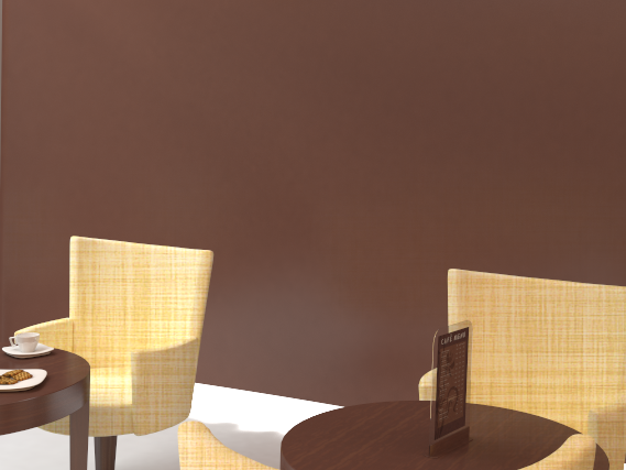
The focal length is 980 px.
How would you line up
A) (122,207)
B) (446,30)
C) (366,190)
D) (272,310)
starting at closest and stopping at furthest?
1. (446,30)
2. (366,190)
3. (272,310)
4. (122,207)

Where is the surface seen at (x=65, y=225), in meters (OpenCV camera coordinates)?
(-1.40, -0.06, 5.70)

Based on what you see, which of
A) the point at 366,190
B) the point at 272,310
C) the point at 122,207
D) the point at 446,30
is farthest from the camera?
the point at 122,207

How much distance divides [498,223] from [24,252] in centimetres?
287

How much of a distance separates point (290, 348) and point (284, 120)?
1.18 m

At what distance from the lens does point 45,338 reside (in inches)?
162

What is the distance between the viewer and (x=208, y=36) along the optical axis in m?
5.19

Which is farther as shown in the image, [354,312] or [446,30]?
[354,312]

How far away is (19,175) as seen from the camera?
5.81m

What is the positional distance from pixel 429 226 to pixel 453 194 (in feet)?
0.66

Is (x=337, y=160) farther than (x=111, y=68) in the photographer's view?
No

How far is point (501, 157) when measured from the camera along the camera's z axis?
445cm

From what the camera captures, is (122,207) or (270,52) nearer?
(270,52)

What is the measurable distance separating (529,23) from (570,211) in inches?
34.3

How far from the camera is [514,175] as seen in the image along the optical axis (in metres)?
4.42

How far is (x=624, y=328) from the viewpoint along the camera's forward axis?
130 inches

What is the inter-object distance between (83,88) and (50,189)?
62cm

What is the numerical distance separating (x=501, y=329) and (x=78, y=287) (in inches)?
71.2

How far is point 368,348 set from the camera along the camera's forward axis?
4.92 m

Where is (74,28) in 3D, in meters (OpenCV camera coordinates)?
(-1.34, -1.17, 5.55)

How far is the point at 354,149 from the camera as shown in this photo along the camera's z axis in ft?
15.9

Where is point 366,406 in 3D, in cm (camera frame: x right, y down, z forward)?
(17, 52, 302)

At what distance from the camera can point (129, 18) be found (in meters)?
5.40
